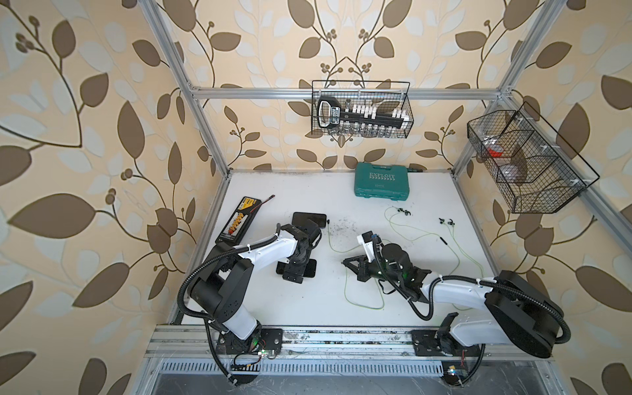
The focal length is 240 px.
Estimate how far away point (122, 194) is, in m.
0.657
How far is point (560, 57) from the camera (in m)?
0.713
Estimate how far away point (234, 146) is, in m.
1.162
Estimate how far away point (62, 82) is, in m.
0.510
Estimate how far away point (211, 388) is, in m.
0.690
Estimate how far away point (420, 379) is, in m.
0.698
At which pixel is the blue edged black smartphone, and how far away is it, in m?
(317, 219), 1.069 m
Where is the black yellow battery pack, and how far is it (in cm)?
(232, 234), 95.8 cm
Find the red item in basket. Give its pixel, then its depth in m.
(494, 150), 0.824 m
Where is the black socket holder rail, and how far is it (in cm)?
(329, 113), 86.0 cm
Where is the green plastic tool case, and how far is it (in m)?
(371, 180), 1.141 m
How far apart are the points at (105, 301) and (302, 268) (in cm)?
51.4
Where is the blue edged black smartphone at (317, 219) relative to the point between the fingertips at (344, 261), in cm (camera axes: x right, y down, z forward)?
-9.8, -12.1, 24.0
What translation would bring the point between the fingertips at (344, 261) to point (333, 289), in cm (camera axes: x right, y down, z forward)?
-3.6, 11.2, 4.0
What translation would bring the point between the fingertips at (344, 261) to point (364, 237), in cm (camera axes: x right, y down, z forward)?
5.9, -9.2, -6.3
